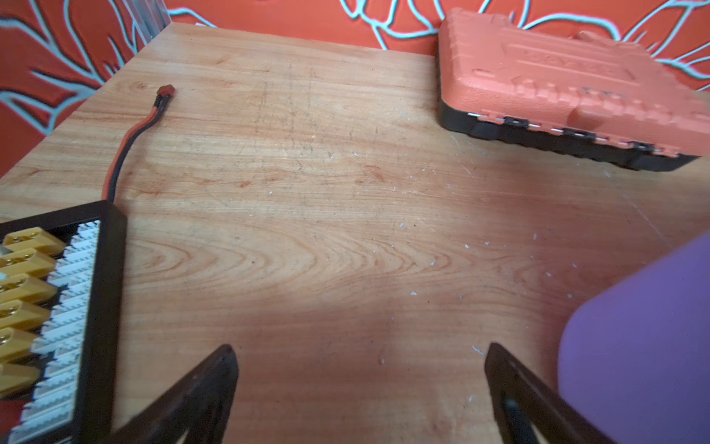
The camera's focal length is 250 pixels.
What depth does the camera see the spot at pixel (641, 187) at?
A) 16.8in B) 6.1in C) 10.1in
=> C) 10.1in
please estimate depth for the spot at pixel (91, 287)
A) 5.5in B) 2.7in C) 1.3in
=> A) 5.5in
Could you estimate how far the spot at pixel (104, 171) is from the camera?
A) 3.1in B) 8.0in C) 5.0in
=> B) 8.0in
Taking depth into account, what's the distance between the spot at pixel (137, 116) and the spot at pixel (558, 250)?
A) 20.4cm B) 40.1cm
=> B) 40.1cm
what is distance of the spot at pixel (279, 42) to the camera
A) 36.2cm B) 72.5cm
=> A) 36.2cm
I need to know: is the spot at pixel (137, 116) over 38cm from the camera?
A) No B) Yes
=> A) No
